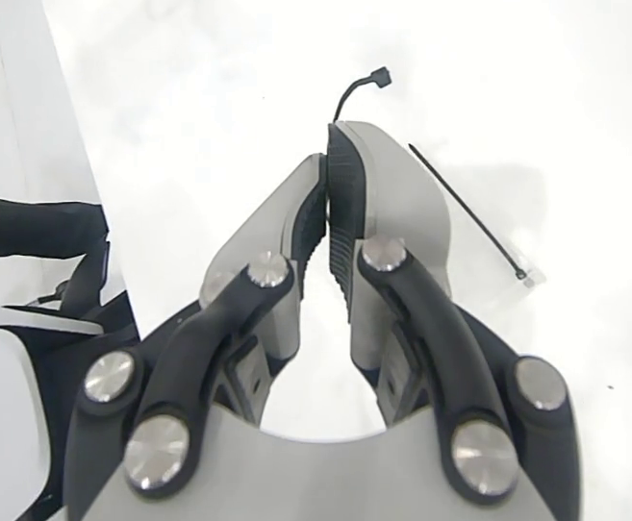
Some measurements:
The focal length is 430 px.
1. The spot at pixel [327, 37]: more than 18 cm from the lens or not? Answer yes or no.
Yes.
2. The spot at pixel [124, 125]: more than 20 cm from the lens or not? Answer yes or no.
Yes.
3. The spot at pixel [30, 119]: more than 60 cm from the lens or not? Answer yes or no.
Yes.
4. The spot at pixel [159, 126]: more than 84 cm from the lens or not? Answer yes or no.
No.
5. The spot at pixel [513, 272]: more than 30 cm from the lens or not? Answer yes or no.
No.
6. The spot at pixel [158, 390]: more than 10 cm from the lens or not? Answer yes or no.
No.
